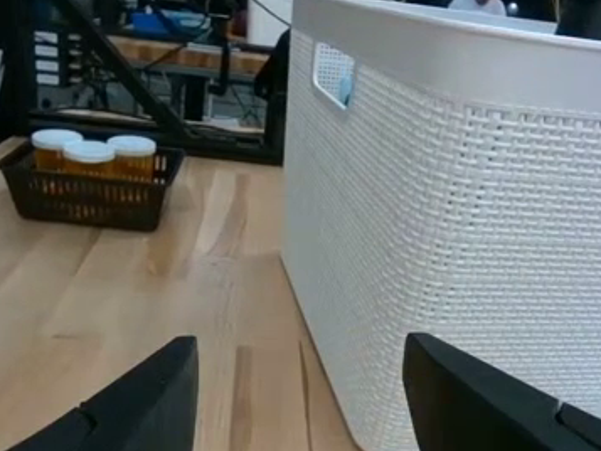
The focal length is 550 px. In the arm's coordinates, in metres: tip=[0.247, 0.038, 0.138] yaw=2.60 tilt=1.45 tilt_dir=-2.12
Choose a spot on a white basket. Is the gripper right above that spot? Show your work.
White basket: pixel (546, 184)
Where the gripper would land: below the picture
Error right in the picture ≈ 0.096 m
Error up in the picture ≈ 0.109 m
Picture right, in the arm's axes = (cos(yaw), sin(yaw)) = (cos(2.60), sin(2.60)) = (-0.857, 0.516)
Picture up, in the arm's axes = (-sin(yaw), cos(yaw)) = (-0.516, -0.857)
Move = error right · picture right + error up · picture up = 0.096 · (-0.857, 0.516) + 0.109 · (-0.516, -0.857) = (-0.139, -0.044) m
New position = tip + move = (0.247, 0.038) + (-0.139, -0.044) = (0.108, -0.006) m
Distance to move = √((-0.139)² + (-0.044)²) = 0.146 m
Lined up (within 0.02 m)? 0.146 ≥ 0.02, so no
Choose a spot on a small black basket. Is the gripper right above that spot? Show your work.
Small black basket: pixel (56, 197)
Where the gripper would land: below the picture
Error right in the picture ≈ -0.184 m
Error up in the picture ≈ 0.375 m
Picture right, in the arm's axes = (cos(yaw), sin(yaw)) = (cos(2.60), sin(2.60)) = (-0.857, 0.516)
Picture up, in the arm's axes = (-sin(yaw), cos(yaw)) = (-0.516, -0.857)
Move = error right · picture right + error up · picture up = -0.184 · (-0.857, 0.516) + 0.375 · (-0.516, -0.857) = (-0.036, -0.416) m
New position = tip + move = (0.247, 0.038) + (-0.036, -0.416) = (0.211, -0.378) m
Distance to move = √((-0.036)² + (-0.416)²) = 0.418 m
Lined up (within 0.02 m)? 0.418 ≥ 0.02, so no
